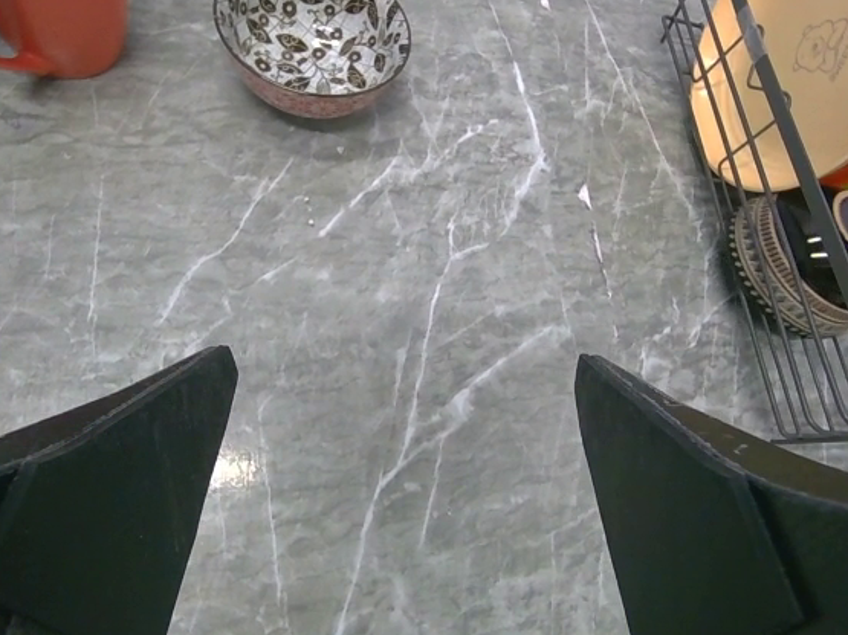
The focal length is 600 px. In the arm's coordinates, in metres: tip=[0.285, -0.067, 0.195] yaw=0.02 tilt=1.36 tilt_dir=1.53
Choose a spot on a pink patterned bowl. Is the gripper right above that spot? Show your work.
Pink patterned bowl: pixel (315, 37)
Spot straight below the gripper: (313, 483)
Error right in the image ≈ -0.030 m
Error up in the image ≈ 0.287 m
Image right, in the arm's axes = (cos(yaw), sin(yaw)) = (cos(0.02), sin(0.02)) = (1.000, 0.020)
Image up, in the arm's axes = (-sin(yaw), cos(yaw)) = (-0.020, 1.000)
Move = error right × image right + error up × image up = -0.030 × (1.000, 0.020) + 0.287 × (-0.020, 1.000) = (-0.036, 0.286) m
Target = tip + move = (0.285, -0.067) + (-0.036, 0.286) = (0.249, 0.219) m
Distance to move = √((-0.036)² + 0.286²) = 0.288 m
Lined up (within 0.02 m)? 0.288 ≥ 0.02, so no
